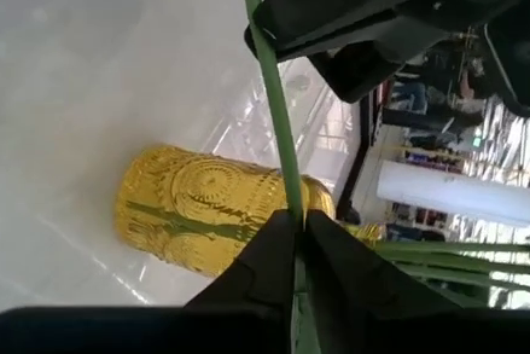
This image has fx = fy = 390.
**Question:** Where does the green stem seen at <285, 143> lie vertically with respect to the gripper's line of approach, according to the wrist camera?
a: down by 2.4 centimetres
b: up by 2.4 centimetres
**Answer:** b: up by 2.4 centimetres

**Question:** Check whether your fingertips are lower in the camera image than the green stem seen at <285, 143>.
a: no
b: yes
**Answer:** b: yes

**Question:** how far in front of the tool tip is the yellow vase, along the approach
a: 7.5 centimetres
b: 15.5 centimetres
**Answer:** a: 7.5 centimetres

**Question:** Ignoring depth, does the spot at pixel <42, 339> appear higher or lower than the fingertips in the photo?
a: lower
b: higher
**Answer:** a: lower

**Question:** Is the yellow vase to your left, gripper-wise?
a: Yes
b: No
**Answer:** a: Yes

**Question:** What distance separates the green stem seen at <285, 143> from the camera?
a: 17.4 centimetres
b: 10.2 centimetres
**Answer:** b: 10.2 centimetres

